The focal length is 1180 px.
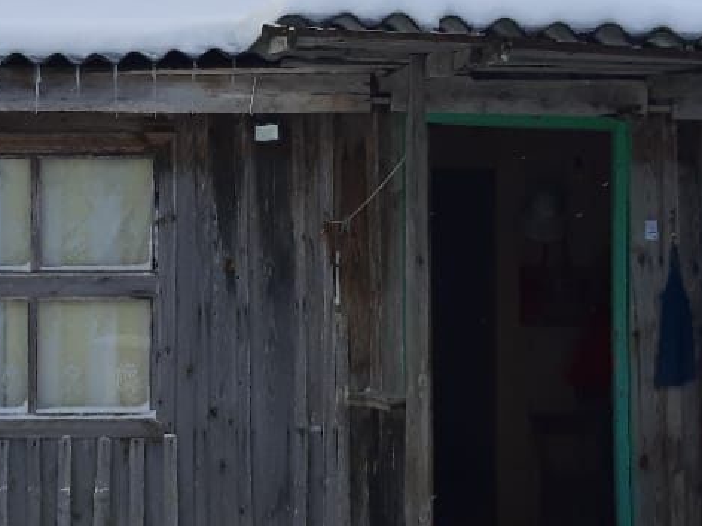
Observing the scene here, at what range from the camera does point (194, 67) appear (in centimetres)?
518

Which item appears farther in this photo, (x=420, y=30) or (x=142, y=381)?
(x=142, y=381)

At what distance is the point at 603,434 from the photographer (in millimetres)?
8725

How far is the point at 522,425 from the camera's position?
9.10m

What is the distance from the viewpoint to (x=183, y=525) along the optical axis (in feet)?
18.6

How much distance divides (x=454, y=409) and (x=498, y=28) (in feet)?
20.9

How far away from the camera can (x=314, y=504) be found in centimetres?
577

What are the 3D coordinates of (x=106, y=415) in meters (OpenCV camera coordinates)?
(-1.19, 0.74, 5.66)

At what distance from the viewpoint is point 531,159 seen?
30.9 feet

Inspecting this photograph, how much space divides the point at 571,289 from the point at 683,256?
315 centimetres

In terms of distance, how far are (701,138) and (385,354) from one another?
6.63ft

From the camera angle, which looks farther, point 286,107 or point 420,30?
point 286,107

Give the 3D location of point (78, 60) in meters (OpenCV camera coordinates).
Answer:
(-1.16, -0.86, 4.96)

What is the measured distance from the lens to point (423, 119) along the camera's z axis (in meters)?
4.87

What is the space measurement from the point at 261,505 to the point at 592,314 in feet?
13.6

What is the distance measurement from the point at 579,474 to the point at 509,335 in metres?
1.24

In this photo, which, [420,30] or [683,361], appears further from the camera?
[683,361]

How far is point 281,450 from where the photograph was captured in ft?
18.9

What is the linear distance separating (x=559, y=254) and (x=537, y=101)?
3567 mm

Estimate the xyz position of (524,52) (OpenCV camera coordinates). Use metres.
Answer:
(0.69, -0.84, 4.81)

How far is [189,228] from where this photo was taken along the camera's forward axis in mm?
5749
